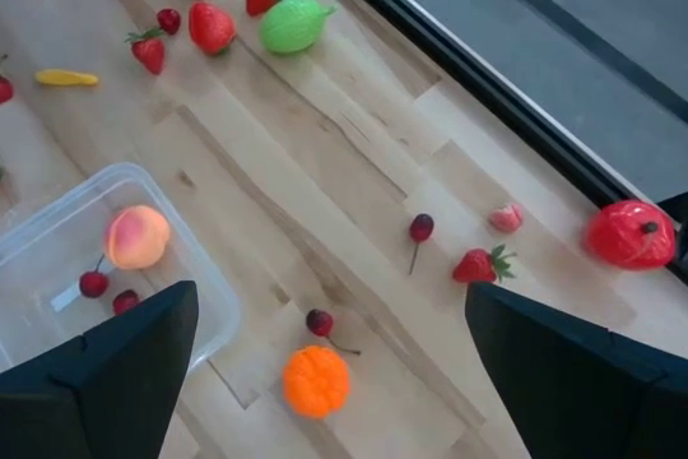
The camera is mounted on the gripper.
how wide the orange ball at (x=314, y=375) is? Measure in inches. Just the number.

1.9

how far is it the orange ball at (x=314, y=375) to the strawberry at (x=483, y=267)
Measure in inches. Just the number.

6.5

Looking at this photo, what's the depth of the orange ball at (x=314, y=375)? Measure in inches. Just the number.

12.2

